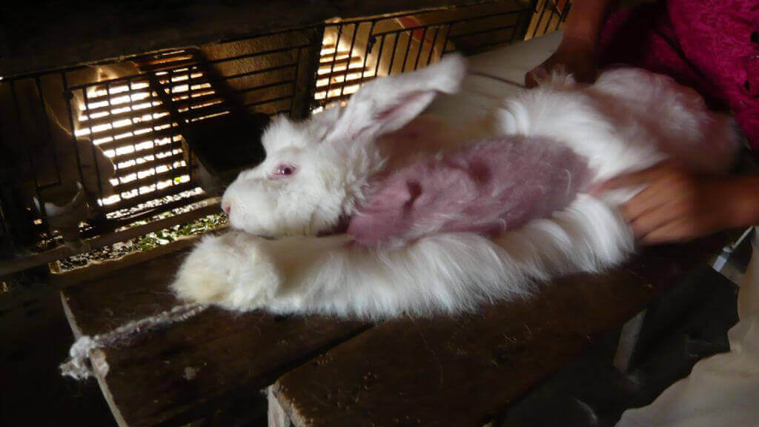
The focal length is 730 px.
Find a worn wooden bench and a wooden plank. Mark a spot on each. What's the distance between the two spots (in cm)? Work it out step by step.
Worn wooden bench: at (353, 351), depth: about 70.8 cm
Wooden plank: at (474, 352), depth: about 72.1 cm
Offset in the image plane: about 11.8 cm
Depth offset = 72.1 - 70.8 = 1.3 cm
Total distance = sqrt(offset in the image plane^2 + depth offset^2) = sqrt(11.8^2 + 1.3^2) = 11.9 cm
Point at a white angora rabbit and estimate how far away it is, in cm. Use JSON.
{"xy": [445, 196], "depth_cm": 76.4}
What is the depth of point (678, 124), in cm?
86.7
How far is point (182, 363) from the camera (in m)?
0.679
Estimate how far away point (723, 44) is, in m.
0.906
